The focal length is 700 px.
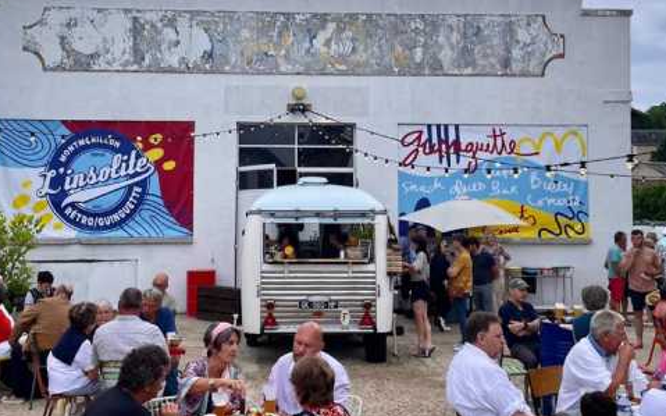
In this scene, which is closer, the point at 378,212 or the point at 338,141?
the point at 378,212

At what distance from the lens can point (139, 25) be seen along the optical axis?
54.9 ft

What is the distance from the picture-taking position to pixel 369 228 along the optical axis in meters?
10.9

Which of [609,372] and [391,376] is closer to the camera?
[609,372]

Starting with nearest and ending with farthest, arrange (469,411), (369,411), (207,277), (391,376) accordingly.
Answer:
(469,411) < (369,411) < (391,376) < (207,277)

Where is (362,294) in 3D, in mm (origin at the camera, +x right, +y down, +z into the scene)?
(424, 1269, 10435)

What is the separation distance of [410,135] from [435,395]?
31.0 ft

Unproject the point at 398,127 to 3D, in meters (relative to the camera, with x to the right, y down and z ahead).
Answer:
(1.60, -1.99, 17.39)

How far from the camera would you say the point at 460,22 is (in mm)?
17624

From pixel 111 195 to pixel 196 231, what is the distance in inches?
85.6

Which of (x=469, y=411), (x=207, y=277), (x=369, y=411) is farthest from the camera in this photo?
(x=207, y=277)

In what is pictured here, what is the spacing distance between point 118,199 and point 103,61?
10.9 ft

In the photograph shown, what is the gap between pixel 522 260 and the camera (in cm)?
1737

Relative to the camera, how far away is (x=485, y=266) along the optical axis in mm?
13112

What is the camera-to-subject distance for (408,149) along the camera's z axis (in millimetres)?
17413

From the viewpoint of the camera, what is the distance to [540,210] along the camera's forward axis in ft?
57.2

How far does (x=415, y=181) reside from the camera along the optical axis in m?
17.3

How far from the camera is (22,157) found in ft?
53.0

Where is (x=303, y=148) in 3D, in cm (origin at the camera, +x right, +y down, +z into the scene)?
(-73, -148, 1730)

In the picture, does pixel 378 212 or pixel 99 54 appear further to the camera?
pixel 99 54

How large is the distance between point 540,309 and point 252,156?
748 cm

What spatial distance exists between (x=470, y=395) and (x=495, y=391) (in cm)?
18

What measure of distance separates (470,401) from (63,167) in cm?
1371
